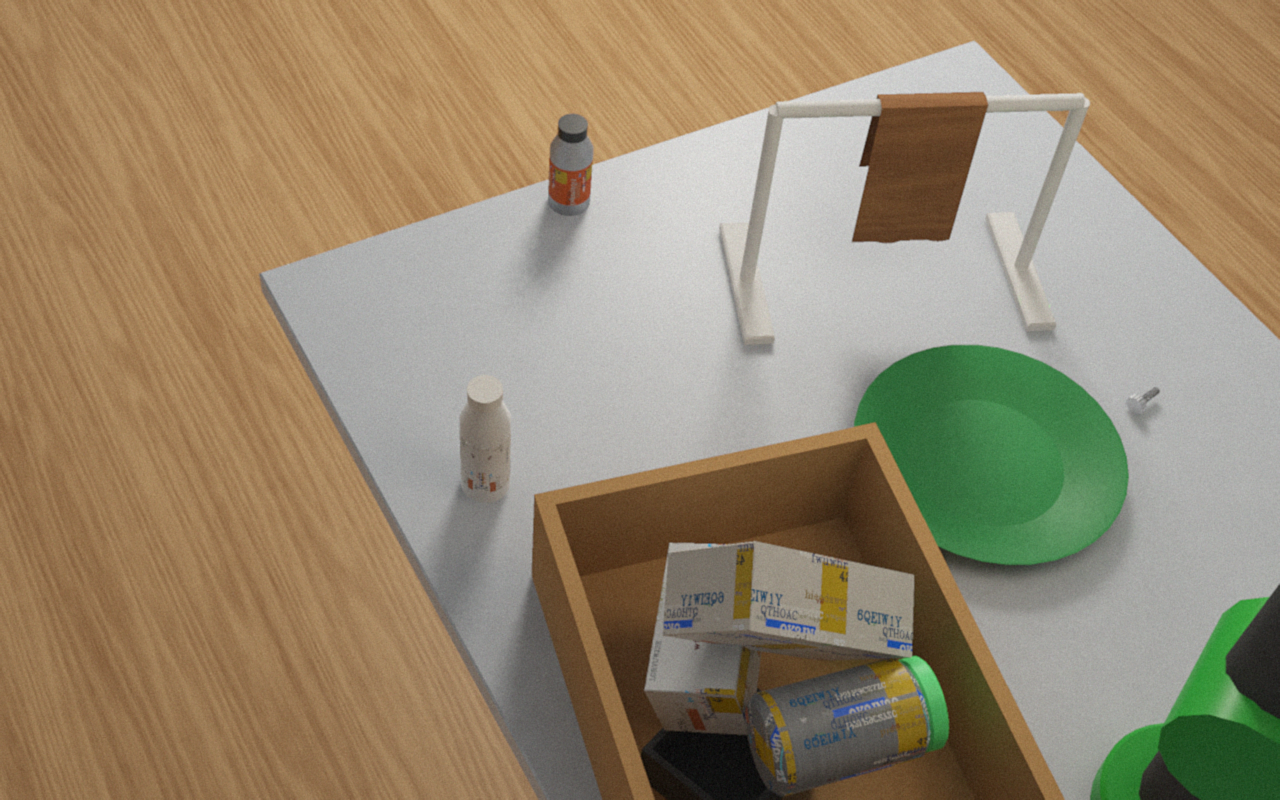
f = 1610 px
How much more distant than the jar located at (845, 724) is the plate located at (999, 452)?
1: 0.21 meters 2: 0.35 meters 3: 0.13 meters 4: 0.08 meters

2

Depth of the bottle located at (570, 167) from the viewer?
1: 1.07 meters 2: 0.70 meters 3: 1.61 meters

3

How far is the plate located at (999, 452) to the jar located at (845, 724)?
1: 0.66 meters 2: 0.43 meters 3: 0.29 meters 4: 1.00 meters

2

